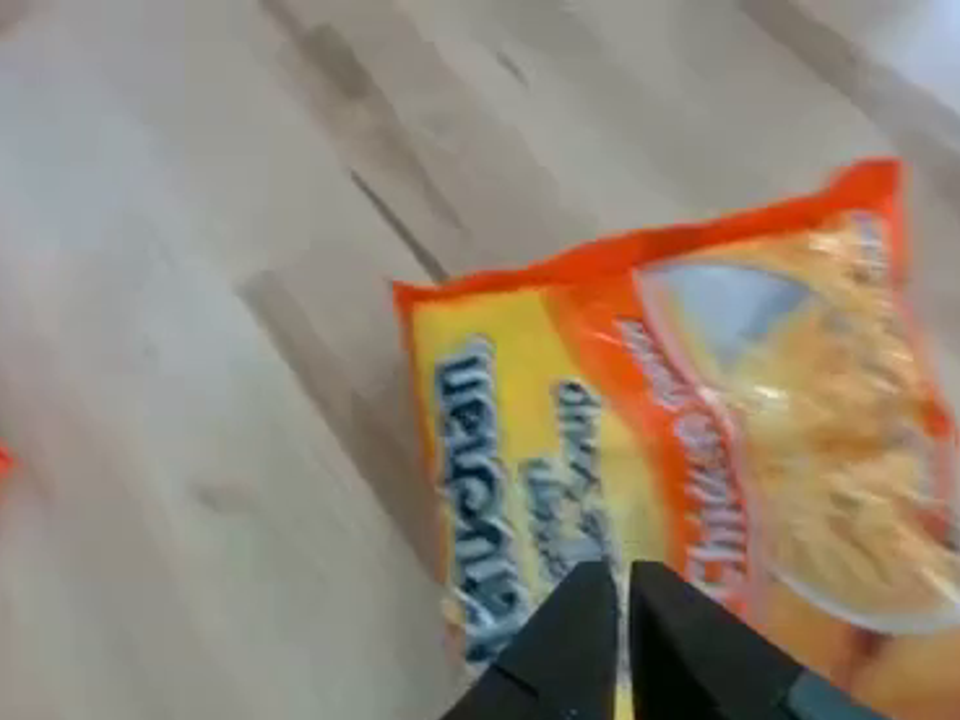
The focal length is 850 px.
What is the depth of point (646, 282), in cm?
18.6
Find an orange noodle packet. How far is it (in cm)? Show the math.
Position in the image: (682, 406)
Endpoints: (448, 605), (953, 471)
Size in the image = sqrt((953 - 448)**2 + (605 - 471)**2) = 522 px
Real size ~ 10.5 cm
Distance = focal length * real size / size in the image = 850 * 10.5 / 522 = 17.1 cm
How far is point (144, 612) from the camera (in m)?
0.201
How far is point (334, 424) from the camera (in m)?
0.211
